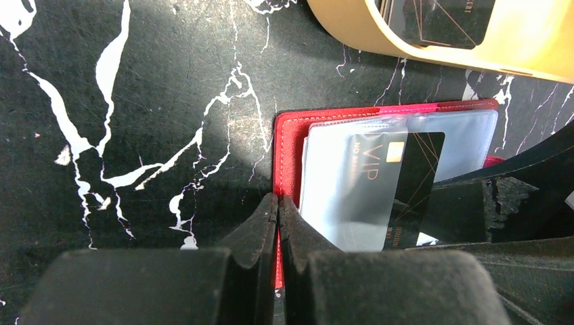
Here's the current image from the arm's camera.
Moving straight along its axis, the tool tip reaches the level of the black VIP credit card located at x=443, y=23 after 3.4 cm.
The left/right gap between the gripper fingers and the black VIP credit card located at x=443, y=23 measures 6.6 cm to the right.
